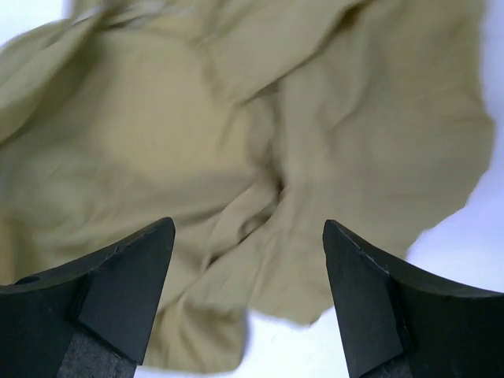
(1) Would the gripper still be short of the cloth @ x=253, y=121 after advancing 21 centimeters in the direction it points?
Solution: No
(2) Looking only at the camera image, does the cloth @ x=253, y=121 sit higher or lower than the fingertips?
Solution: Higher
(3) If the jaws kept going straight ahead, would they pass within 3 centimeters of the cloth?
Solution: No
